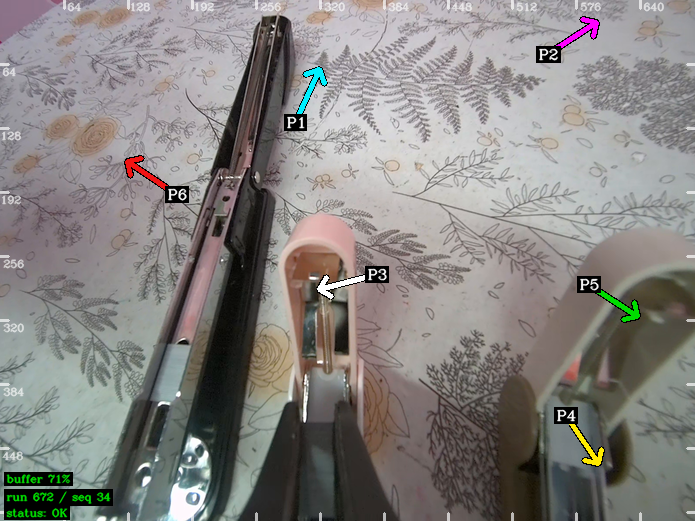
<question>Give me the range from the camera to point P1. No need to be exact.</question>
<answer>222 mm</answer>
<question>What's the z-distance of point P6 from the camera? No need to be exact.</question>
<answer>195 mm</answer>
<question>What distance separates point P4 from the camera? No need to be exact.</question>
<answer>97 mm</answer>
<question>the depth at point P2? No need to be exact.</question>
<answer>220 mm</answer>
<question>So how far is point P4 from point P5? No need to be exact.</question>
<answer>45 mm</answer>
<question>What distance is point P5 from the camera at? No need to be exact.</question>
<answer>84 mm</answer>
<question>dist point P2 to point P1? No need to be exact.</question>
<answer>197 mm</answer>
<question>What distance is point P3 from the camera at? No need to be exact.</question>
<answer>91 mm</answer>
